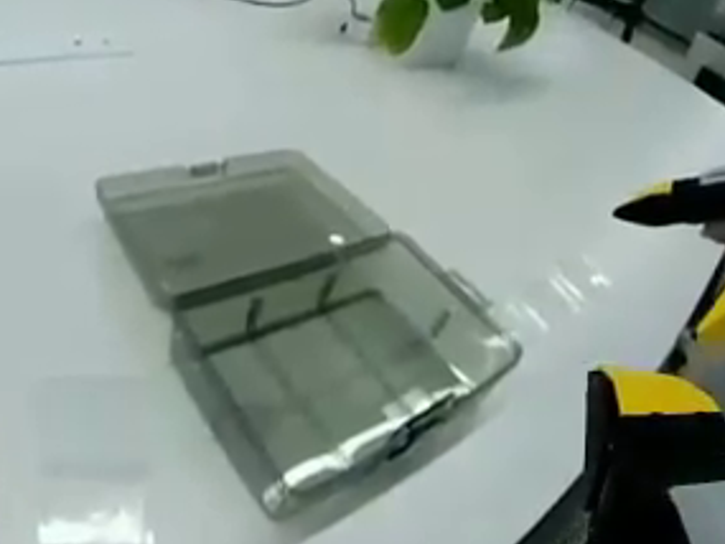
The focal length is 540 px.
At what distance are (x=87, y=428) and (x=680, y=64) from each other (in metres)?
5.703

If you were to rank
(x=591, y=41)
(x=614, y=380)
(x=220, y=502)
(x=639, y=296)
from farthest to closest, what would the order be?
(x=591, y=41)
(x=639, y=296)
(x=220, y=502)
(x=614, y=380)

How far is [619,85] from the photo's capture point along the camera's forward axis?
3.478 feet

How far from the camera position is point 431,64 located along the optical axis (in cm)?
72.4

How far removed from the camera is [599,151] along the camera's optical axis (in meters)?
0.699

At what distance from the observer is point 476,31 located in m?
0.991

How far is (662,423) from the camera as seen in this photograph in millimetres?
87

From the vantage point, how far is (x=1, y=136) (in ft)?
1.130

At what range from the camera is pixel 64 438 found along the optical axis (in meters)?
0.220

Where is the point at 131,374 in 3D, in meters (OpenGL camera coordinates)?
(-0.117, -0.058, -0.259)

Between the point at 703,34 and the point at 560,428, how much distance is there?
5.440 m

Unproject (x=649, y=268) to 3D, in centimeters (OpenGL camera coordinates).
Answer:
(29.9, -1.2, -50.3)

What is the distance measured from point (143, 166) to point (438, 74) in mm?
484

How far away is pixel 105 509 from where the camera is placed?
20.5 cm

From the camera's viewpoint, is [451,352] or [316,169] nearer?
[451,352]

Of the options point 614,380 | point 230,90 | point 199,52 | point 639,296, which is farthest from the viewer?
point 199,52

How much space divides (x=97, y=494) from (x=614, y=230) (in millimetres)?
526

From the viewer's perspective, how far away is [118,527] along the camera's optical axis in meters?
0.202

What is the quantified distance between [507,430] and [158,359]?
0.207m

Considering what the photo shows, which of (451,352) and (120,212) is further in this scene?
(451,352)

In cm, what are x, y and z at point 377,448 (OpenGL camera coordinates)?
(0.9, -7.9, -23.1)

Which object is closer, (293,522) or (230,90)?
(293,522)

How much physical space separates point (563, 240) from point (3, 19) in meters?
0.666
